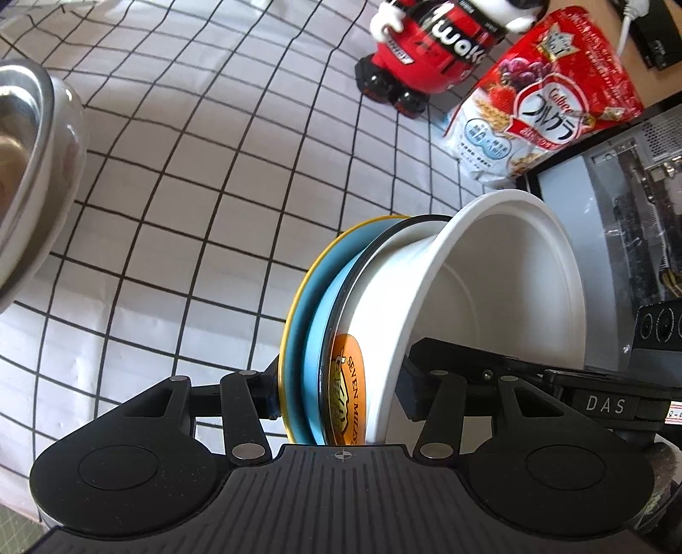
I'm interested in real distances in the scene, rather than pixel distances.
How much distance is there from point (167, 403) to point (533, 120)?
0.383 metres

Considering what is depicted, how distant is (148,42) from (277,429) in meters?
0.363

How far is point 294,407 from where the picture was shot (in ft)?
0.338

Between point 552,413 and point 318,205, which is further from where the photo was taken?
point 318,205

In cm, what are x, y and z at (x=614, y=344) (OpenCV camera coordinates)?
(29.9, 6.9, 25.1)

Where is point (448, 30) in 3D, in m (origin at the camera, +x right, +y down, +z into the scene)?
(0.093, -0.222, 0.203)

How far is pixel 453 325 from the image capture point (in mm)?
171

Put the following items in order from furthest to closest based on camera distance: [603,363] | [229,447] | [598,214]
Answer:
[598,214], [603,363], [229,447]

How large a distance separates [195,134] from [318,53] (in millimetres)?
183

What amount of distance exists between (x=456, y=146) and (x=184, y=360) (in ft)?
1.161

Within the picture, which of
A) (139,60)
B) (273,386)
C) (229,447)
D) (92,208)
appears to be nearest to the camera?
(229,447)

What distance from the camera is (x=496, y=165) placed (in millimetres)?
332

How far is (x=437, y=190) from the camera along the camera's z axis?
32.9 cm

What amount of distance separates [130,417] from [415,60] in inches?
12.80

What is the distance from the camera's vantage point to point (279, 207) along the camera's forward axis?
9.33 inches

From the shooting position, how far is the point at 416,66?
9.73 inches

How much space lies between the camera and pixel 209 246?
0.674 ft

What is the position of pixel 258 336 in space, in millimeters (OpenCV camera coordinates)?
(-58, 36, 211)

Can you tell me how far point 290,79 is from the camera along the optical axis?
265 mm

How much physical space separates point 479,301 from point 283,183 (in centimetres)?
17.0

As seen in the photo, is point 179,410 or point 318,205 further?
point 318,205

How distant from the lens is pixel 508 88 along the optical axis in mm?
240

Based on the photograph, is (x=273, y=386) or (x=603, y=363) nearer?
(x=273, y=386)
